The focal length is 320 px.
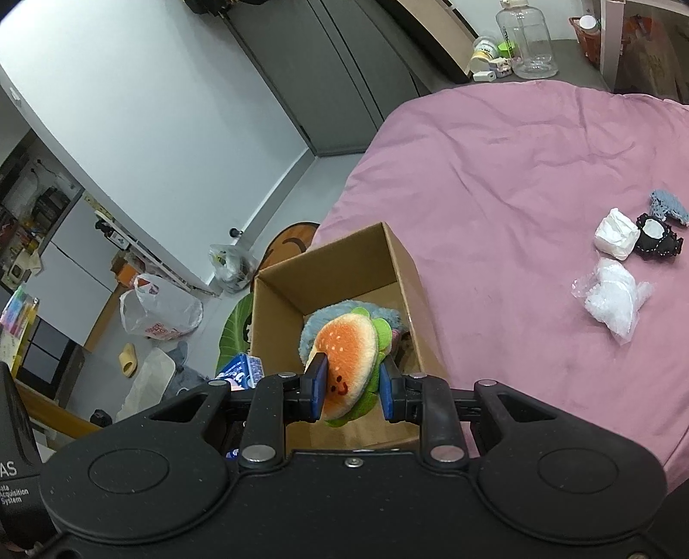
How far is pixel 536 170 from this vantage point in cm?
35.8

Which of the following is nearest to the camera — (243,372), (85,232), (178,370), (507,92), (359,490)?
(359,490)

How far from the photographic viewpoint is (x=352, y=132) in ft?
4.665

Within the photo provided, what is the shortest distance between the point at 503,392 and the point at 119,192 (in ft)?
4.160

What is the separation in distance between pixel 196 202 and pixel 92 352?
63.05 inches

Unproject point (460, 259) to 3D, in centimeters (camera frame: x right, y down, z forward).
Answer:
(11.8, -2.8, 34.6)

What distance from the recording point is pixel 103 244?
67.98 inches

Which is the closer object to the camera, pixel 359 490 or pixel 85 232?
pixel 359 490

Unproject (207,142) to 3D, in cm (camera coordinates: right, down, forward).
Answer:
(-61.5, -59.0, 115.6)

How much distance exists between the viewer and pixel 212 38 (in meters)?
1.005

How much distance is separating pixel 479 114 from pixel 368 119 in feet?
3.178

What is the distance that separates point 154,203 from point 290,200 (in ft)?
2.186

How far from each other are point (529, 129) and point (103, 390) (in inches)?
87.71

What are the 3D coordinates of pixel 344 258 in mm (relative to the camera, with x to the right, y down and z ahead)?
(-10, -26, 327)

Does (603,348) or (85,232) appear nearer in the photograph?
(603,348)

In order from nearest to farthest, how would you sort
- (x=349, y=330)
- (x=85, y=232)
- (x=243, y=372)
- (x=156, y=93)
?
(x=349, y=330) < (x=243, y=372) < (x=156, y=93) < (x=85, y=232)

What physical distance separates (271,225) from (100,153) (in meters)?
0.848

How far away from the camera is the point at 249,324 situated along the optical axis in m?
1.122

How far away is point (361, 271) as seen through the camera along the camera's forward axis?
1.129 feet

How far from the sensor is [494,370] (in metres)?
0.265

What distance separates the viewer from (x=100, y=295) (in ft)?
5.793

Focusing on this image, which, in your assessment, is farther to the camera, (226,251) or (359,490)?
(226,251)

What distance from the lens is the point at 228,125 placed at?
47.93 inches
